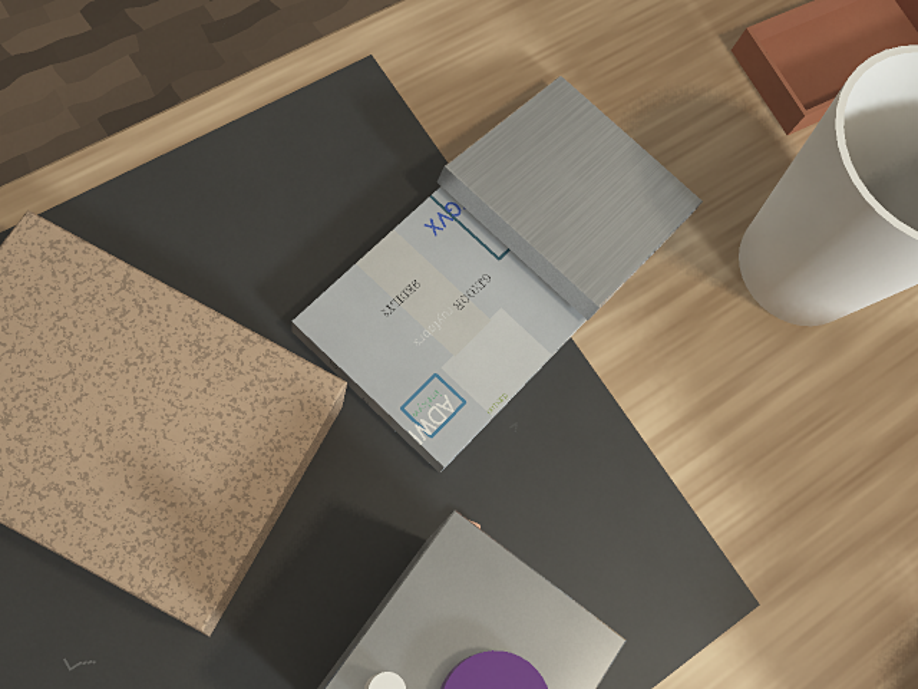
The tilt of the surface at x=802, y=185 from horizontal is 83°.
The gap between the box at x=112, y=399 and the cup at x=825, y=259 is 0.180 m.
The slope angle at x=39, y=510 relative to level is 0°.
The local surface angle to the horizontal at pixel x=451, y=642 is 0°.
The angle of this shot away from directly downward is 21°.
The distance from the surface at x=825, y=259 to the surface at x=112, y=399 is 0.264 m.
